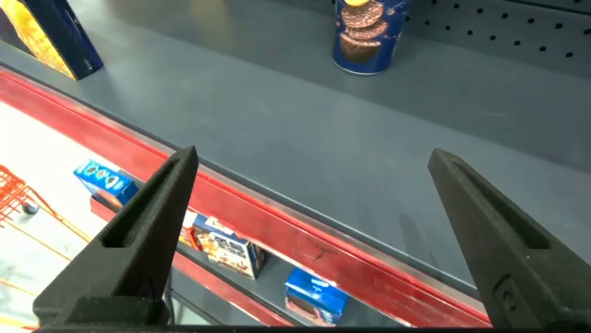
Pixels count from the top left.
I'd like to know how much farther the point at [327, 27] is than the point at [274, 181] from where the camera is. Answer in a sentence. The front-to-back separation from the point at [274, 181] back to the point at [327, 27] is 5.0 inches.
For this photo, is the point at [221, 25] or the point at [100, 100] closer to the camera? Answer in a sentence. Of the point at [221, 25] and the point at [100, 100], the one in front from the camera's view is the point at [100, 100].
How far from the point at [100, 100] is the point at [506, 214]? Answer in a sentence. The direct distance between the point at [506, 214] and the point at [100, 100] works out to 14.5 inches.
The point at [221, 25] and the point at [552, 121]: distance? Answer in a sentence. Between the point at [221, 25] and the point at [552, 121], the distance is 15.4 inches.
